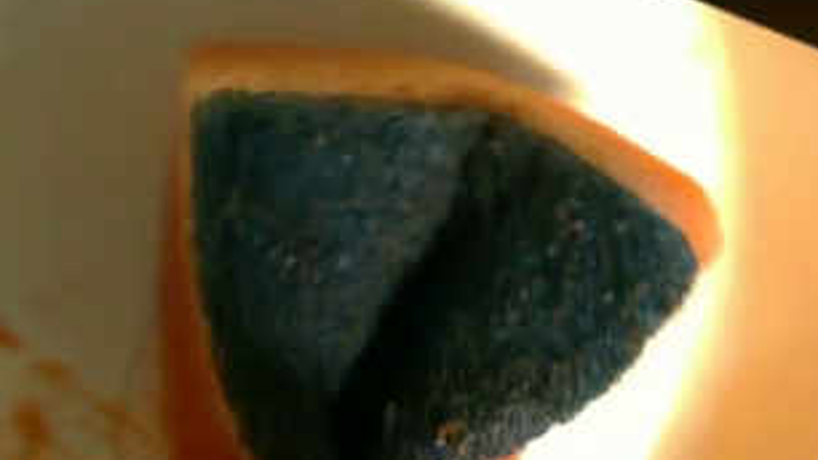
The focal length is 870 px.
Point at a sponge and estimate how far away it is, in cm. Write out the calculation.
Location: (455, 247)
Edge pixels: (197, 271), (677, 306)
Size in pixels = √((677 - 197)² + (306 - 271)²) = 481 px
Real size ≈ 4.6 cm
Distance from the camera = focal length · real size / size in pixels = 870 · 4.6 / 481 = 8.3 cm
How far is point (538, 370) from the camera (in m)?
0.083
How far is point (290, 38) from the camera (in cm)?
10.6
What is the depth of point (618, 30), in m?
0.119
